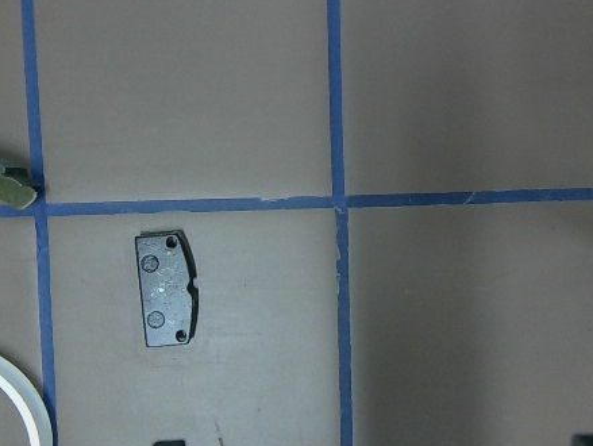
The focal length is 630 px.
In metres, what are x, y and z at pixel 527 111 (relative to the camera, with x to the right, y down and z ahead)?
(0.183, -0.088, 0.488)

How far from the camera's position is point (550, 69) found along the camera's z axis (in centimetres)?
48.5

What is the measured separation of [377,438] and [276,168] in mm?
235

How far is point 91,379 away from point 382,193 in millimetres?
280

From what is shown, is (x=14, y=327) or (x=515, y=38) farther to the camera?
(x=14, y=327)

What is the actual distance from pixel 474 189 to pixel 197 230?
224mm

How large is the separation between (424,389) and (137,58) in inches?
13.81

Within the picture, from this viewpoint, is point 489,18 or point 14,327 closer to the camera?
point 489,18

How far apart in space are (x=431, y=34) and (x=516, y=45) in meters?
0.068

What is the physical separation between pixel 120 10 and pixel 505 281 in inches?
14.68

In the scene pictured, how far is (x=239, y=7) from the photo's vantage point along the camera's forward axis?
493mm

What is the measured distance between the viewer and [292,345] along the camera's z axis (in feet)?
1.668

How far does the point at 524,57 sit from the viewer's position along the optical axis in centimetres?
48.6

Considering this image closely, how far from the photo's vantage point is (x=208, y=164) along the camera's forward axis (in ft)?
1.649

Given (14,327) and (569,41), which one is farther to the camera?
(14,327)

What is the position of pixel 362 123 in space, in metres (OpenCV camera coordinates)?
(0.053, -0.079, 0.495)

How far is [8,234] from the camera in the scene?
51.3cm

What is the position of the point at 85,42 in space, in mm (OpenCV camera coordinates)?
(-165, -142, 501)

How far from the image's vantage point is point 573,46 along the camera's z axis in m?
0.483

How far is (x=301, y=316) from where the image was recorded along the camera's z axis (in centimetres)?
50.7

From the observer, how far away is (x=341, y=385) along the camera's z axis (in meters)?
0.509
